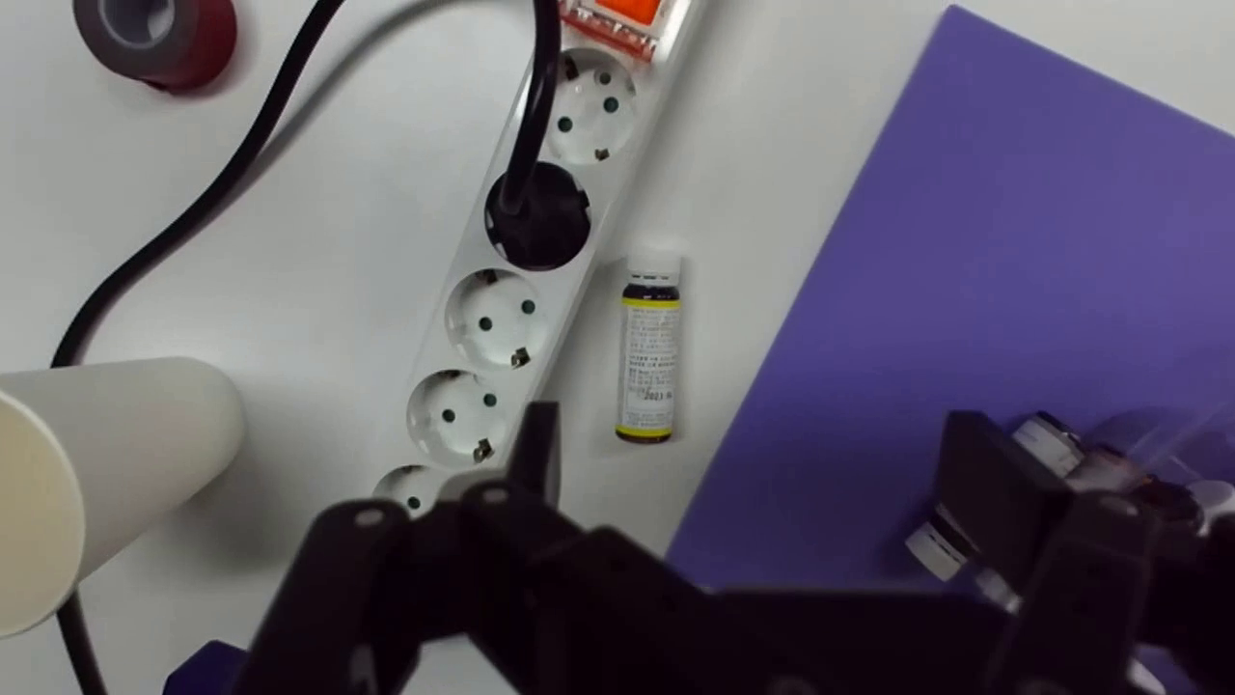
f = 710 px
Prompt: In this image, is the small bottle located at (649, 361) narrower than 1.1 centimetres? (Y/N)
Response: N

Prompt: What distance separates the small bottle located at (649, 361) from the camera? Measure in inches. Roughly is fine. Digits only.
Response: 11

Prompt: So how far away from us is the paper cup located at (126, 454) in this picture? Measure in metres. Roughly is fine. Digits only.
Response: 0.25

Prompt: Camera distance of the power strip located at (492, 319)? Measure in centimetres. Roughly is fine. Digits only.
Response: 29

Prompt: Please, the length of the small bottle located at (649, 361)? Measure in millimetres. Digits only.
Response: 78

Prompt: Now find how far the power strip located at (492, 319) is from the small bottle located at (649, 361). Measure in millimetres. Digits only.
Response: 66

